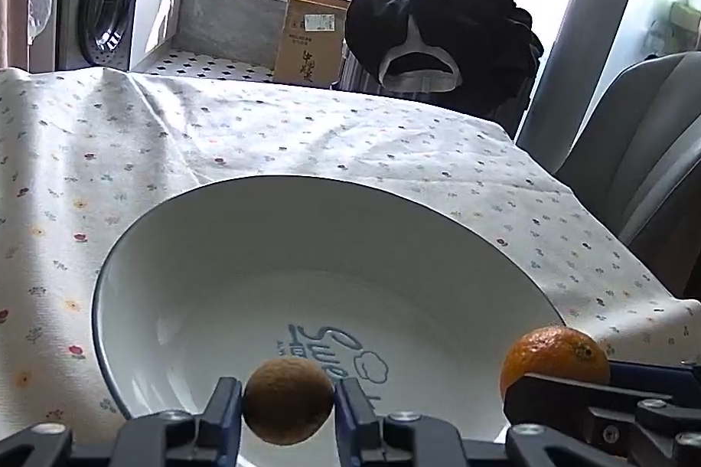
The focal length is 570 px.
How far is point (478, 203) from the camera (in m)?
0.408
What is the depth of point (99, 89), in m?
0.448
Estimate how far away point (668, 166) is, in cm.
88.0
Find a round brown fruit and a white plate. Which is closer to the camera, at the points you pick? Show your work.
Round brown fruit: pixel (290, 396), depth: about 13.4 cm
White plate: pixel (243, 272), depth: about 27.2 cm
Depths: 13.4 < 27.2
Answer: round brown fruit
